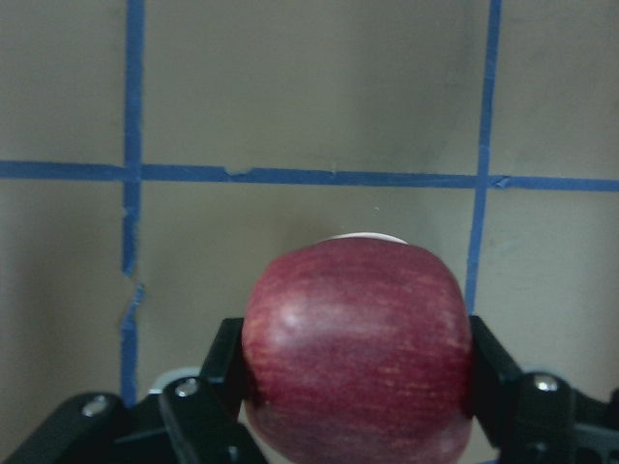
**whether pixel x=230, y=94 is farther from the viewer than pixel x=486, y=360
A: No
B: Yes**
B: Yes

**Please tell me the depth of pixel x=568, y=265 as seen from the camera.
A: 67.1 cm
B: 37.4 cm**
B: 37.4 cm

**Kindly provide the distance between pixel x=486, y=360 and pixel x=38, y=120.
A: 25.6 cm
B: 18.2 cm**
A: 25.6 cm

